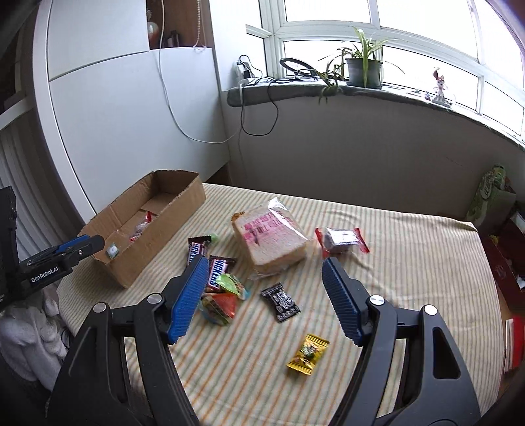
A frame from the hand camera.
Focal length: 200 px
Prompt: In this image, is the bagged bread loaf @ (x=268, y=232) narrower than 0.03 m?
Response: no

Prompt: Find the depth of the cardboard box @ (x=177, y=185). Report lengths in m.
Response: 0.433

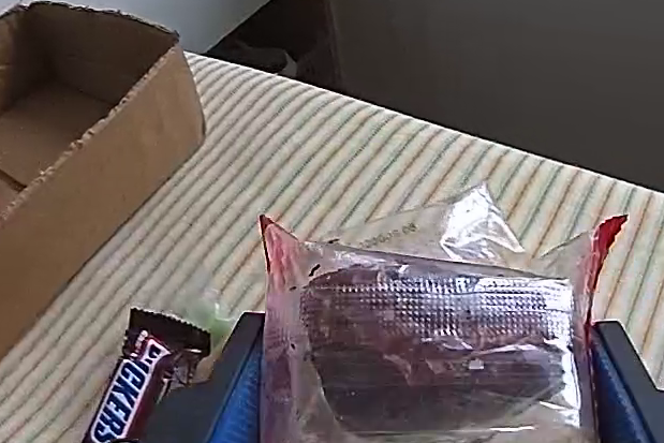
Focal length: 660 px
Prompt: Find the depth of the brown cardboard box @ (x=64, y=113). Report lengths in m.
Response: 0.364

